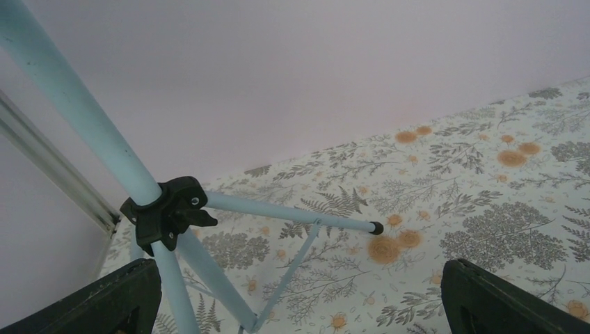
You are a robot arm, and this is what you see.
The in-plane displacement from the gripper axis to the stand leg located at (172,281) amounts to 0.09 m left and 0.08 m down.
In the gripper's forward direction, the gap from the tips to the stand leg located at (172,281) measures 0.08 m.
